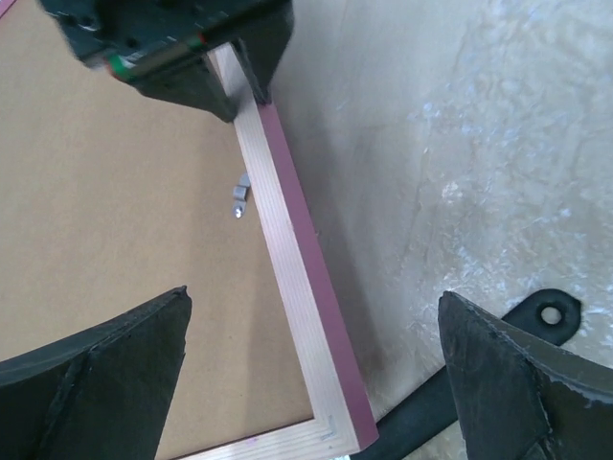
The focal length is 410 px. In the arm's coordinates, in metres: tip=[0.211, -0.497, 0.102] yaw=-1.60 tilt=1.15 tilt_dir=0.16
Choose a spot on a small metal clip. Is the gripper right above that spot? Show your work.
Small metal clip: pixel (241, 189)
Going straight down, the gripper lands at: (341, 307)
Gap right in the image ≈ -0.053 m
Gap up in the image ≈ 0.059 m
Image right, in the arm's axes = (cos(yaw), sin(yaw)) = (cos(-1.60), sin(-1.60)) = (-0.029, -1.000)
Image up, in the arm's axes = (-sin(yaw), cos(yaw)) = (1.000, -0.029)
Move = gap right × image right + gap up × image up = -0.053 × (-0.029, -1.000) + 0.059 × (1.000, -0.029) = (0.061, 0.051) m
Target = tip + move = (0.211, -0.497) + (0.061, 0.051) = (0.272, -0.446) m
Length of the move = √(0.061² + 0.051²) = 0.080 m
Lined up (within 0.02 m)? 0.080 ≥ 0.02, so no
